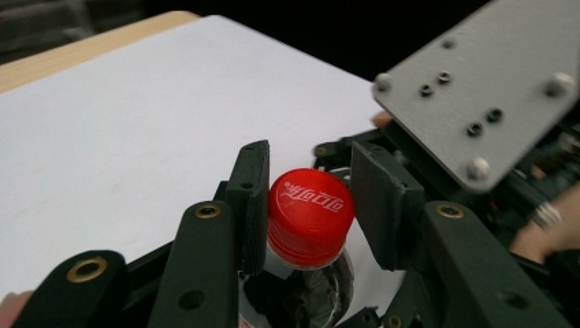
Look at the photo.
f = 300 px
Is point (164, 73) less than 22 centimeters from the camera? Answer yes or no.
no
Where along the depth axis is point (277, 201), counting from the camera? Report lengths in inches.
Looks like 3.9 inches.
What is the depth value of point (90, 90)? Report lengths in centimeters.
Close to 38.3 centimeters.
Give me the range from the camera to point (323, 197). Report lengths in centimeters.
About 10.2 centimeters from the camera.
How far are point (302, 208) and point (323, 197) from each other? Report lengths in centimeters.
Best guess: 0.9 centimeters.
